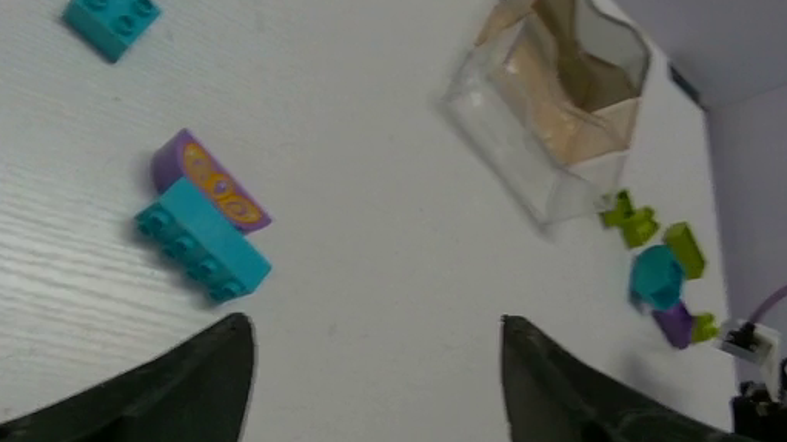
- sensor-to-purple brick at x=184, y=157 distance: 29.0 centimetres
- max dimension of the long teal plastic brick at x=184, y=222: 6.2 centimetres
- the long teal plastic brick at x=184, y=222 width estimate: 3.3 centimetres
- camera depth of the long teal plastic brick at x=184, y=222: 28.4 centimetres
